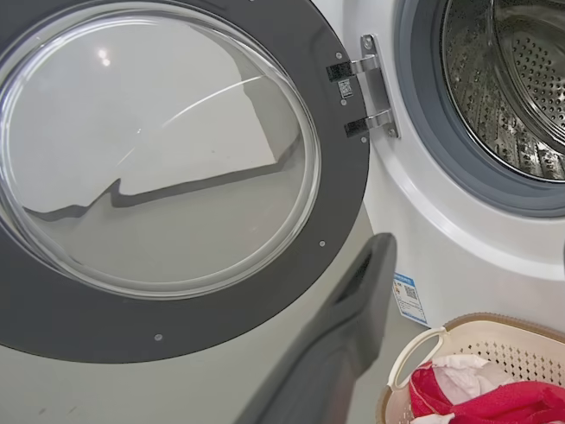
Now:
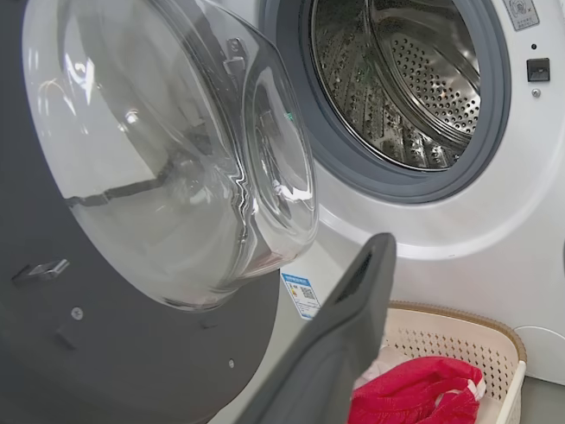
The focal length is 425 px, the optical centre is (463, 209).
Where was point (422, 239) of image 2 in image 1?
[545, 256]
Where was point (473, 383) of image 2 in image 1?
out of view
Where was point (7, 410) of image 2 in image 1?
moved
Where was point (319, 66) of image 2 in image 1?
[446, 66]
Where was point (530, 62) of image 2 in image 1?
out of view
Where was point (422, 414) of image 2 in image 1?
out of view
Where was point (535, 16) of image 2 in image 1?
out of view
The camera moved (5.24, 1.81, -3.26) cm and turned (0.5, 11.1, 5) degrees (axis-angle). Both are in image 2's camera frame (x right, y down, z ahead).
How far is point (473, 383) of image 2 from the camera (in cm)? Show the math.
In image 1: out of view, so can't triangulate
Estimated depth ≈ 54.8 cm
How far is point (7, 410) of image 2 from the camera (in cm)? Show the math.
In image 1: it moved, so can't triangulate
Estimated depth ≈ 19.9 cm
